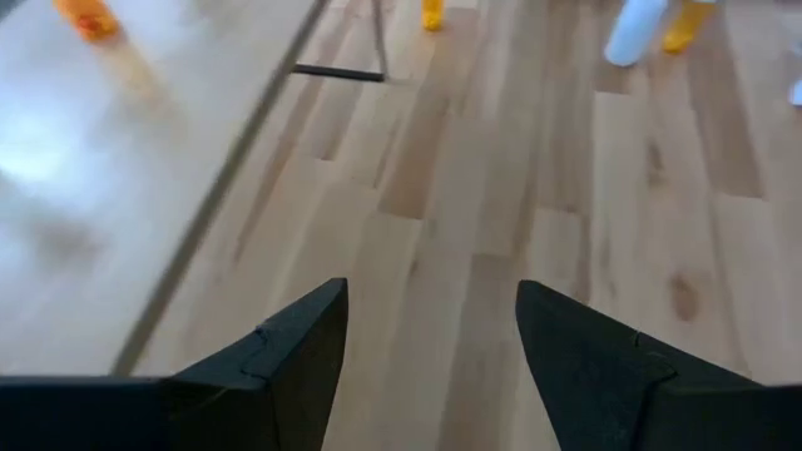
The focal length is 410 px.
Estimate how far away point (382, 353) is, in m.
0.282
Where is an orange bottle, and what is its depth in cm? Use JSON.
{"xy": [88, 20], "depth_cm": 23.1}
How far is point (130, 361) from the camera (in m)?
0.147
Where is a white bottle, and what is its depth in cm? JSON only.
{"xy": [635, 26], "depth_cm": 36.7}
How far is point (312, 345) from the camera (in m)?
0.073
